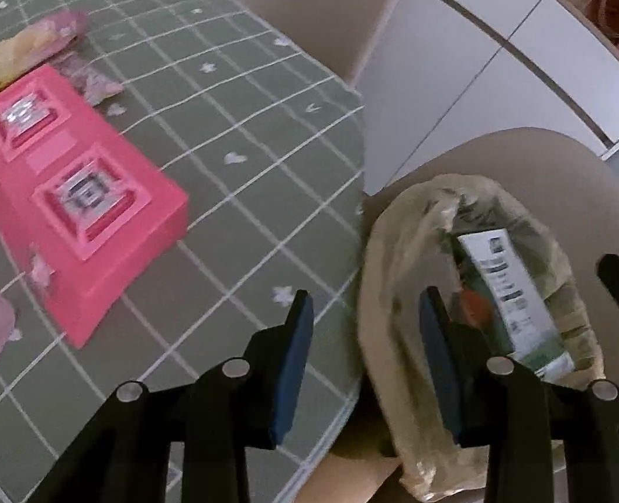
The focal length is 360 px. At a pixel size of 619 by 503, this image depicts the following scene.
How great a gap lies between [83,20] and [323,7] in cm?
60.4

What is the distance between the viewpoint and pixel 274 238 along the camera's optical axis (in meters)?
0.239

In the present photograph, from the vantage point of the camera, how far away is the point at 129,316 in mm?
186

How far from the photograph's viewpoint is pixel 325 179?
27.5cm

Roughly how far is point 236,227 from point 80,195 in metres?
0.104

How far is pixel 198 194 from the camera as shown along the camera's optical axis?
0.764 ft

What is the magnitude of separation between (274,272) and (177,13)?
0.306 meters

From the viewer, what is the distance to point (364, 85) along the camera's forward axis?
0.992m

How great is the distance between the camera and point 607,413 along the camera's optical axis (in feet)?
0.167

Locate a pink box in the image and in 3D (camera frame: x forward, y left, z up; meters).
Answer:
[69, 186], at (0.162, 0.132, 0.030)

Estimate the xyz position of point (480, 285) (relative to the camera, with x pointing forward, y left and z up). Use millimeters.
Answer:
(259, -132, -29)

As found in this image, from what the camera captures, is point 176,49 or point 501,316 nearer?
point 501,316

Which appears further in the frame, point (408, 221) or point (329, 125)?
point (329, 125)

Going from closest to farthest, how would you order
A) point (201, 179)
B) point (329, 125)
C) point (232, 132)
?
1. point (201, 179)
2. point (232, 132)
3. point (329, 125)

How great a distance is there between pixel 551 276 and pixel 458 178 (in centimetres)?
14.3

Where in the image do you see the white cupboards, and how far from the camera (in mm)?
(485,40), 714 mm

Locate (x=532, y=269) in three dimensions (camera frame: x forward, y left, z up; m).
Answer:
(0.299, -0.212, -0.022)

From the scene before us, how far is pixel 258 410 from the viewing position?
2.90 inches

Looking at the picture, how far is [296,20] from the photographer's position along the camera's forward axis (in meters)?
0.714
